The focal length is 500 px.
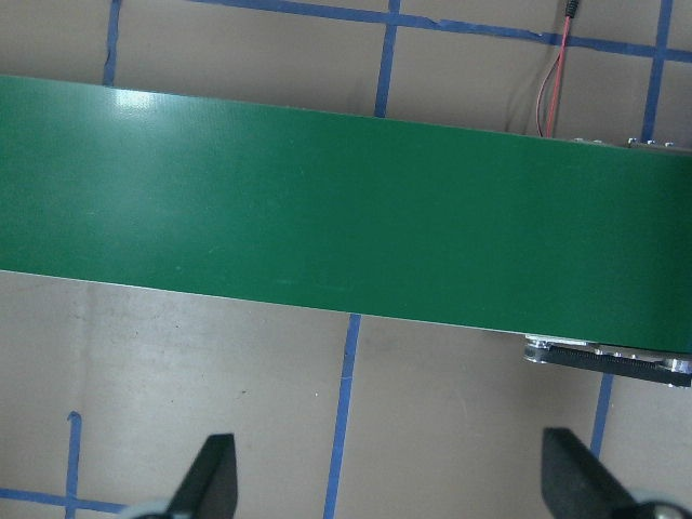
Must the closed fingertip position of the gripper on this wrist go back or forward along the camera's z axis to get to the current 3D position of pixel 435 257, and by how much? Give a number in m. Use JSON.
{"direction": "forward", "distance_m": 0.221}

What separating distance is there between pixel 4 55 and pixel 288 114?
0.914ft

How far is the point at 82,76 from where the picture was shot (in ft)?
1.456

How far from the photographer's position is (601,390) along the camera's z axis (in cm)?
46.3

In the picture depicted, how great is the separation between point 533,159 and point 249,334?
284 mm

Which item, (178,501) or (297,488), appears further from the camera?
(297,488)

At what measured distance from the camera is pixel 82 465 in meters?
0.476

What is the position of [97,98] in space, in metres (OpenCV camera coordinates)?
(-0.189, -0.121, 0.378)

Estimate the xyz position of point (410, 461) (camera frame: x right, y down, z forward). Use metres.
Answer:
(0.058, 0.189, 0.471)

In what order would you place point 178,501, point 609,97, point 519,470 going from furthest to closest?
point 519,470
point 609,97
point 178,501

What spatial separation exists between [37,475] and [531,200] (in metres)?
0.511

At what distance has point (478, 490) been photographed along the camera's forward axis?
0.473 metres

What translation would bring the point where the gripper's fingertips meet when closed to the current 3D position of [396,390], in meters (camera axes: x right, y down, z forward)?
(0.033, 0.064, 0.305)

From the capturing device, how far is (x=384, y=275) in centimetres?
38.2

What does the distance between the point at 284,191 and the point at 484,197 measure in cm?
15.0

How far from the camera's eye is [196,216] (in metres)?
0.383

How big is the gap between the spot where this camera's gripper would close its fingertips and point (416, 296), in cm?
22.8

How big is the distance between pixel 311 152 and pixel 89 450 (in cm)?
35.4

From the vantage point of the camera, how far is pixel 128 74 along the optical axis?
443 mm

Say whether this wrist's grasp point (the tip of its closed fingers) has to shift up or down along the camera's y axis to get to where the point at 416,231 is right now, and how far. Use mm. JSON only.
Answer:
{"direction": "up", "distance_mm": 79}

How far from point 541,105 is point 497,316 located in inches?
7.70

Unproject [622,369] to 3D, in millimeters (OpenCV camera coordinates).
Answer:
(217, 87, 398)

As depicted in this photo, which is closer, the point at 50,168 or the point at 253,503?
the point at 50,168

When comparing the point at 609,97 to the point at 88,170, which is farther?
the point at 609,97

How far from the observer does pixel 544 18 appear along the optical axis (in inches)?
17.09

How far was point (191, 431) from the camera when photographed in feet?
1.547

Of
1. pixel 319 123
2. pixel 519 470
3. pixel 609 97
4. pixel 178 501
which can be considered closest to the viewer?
pixel 178 501
